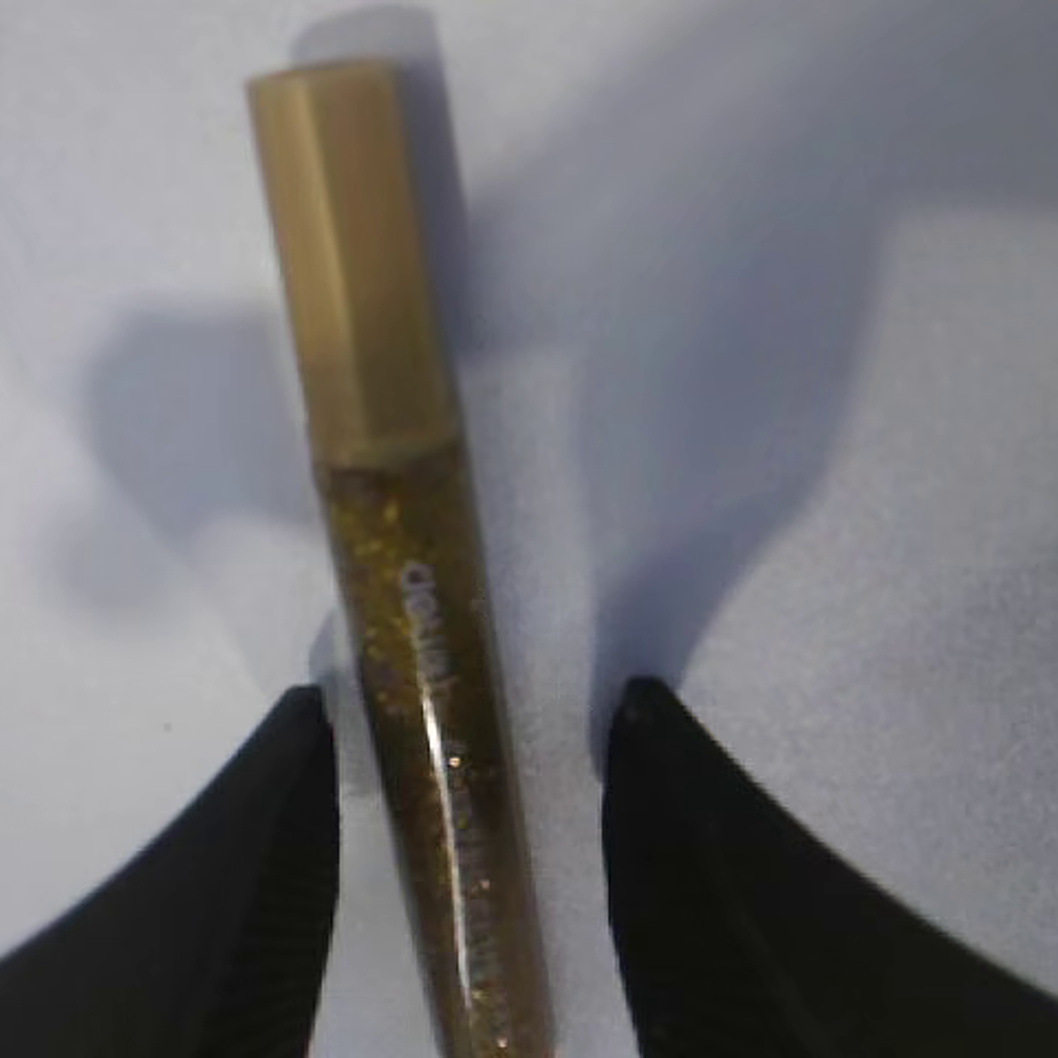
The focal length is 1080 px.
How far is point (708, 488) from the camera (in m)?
0.10
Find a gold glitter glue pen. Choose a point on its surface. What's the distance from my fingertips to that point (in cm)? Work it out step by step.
Where the fingertips would meet: pixel (466, 715), depth ≈ 12.1 cm
Gold glitter glue pen: pixel (380, 402), depth ≈ 9.4 cm
Forward = object depth - fingertip depth = 9.4 - 12.1 = -2.7 cm
Right of the fingertips ≈ -0.7 cm
Down from the fingertips ≈ -3.3 cm
Straight-line distance = √(forward² + right² + down²) = √((-2.7)² + (-0.7)² + (-3.3)²) = 4.3 cm
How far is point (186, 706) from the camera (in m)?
0.13
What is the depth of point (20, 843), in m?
0.14
